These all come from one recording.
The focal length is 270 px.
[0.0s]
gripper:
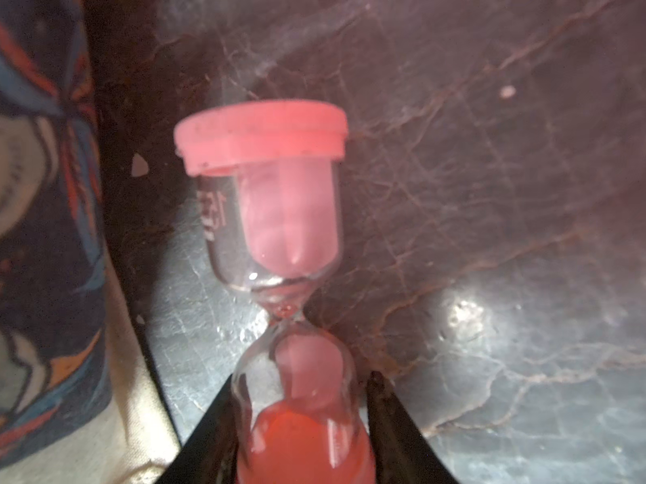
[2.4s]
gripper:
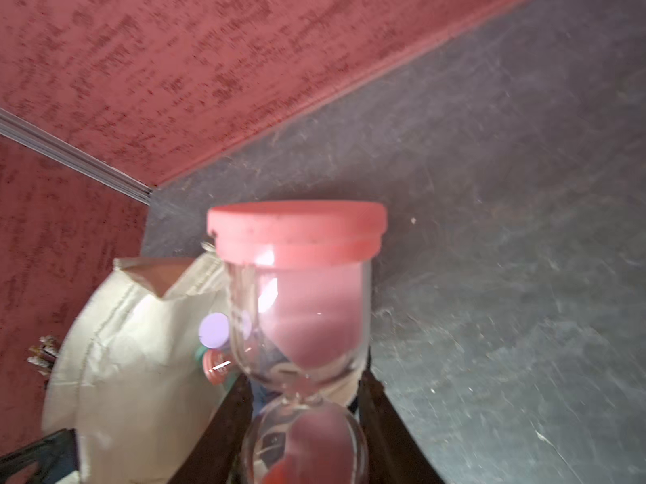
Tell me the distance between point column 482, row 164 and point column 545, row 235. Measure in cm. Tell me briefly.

Estimated: 11 cm.

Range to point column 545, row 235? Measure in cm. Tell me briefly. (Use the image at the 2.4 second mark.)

Depth: 33 cm.

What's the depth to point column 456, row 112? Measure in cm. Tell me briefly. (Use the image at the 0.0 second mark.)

The depth is 8 cm.

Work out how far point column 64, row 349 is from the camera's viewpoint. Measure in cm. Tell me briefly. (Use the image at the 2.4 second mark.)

About 28 cm.

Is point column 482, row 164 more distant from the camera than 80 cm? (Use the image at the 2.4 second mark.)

no

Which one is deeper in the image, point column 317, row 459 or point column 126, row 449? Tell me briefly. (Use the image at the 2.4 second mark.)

Point column 126, row 449.

